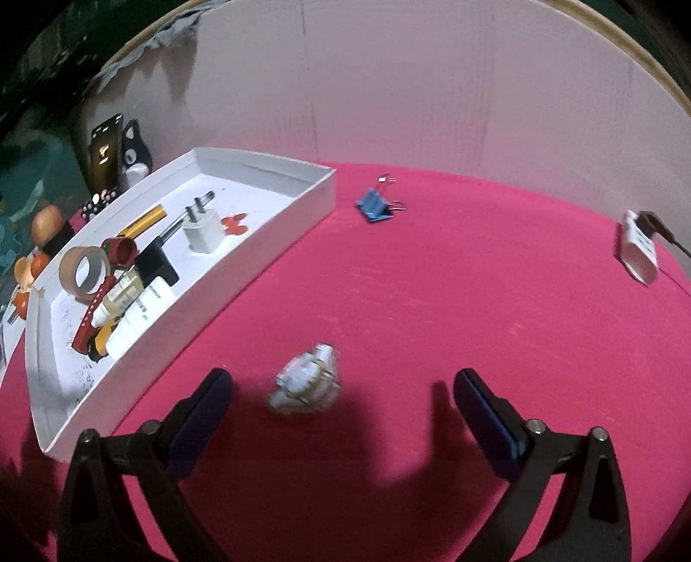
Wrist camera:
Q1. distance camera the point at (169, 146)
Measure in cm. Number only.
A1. 31.6

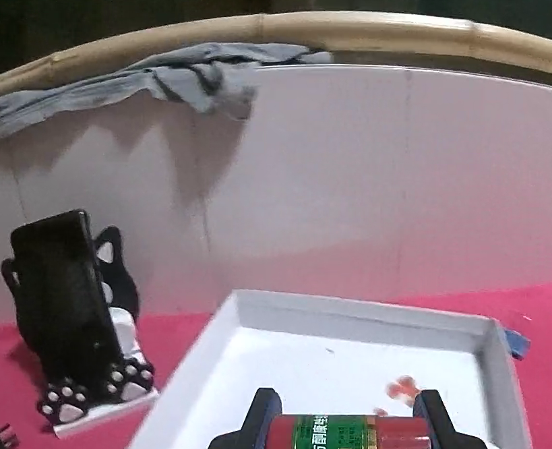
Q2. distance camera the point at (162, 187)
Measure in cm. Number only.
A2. 38.1

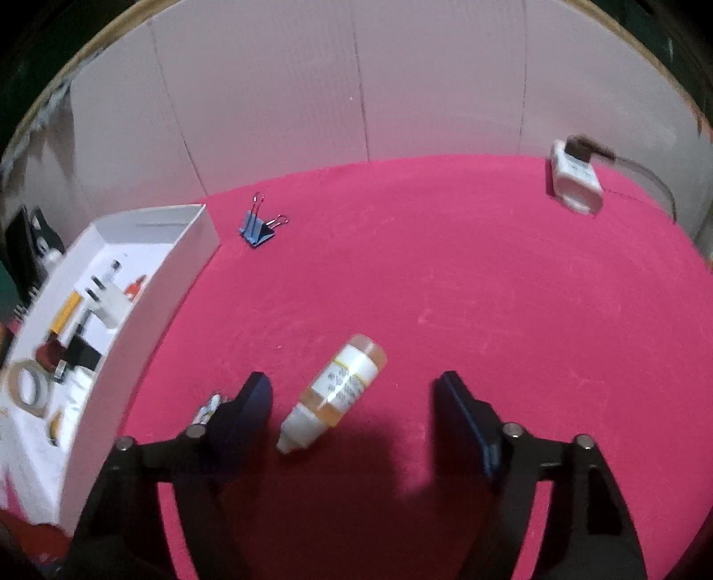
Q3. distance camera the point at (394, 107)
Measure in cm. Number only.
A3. 22.5

